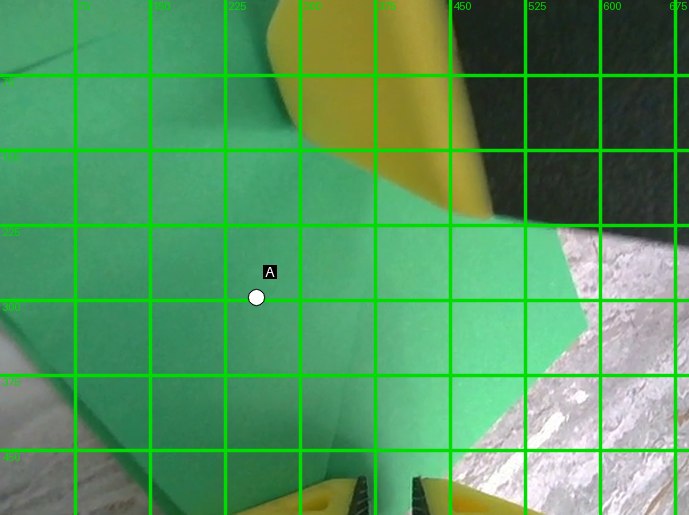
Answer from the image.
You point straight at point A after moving 2.0 cm to the left and 3.9 cm up.
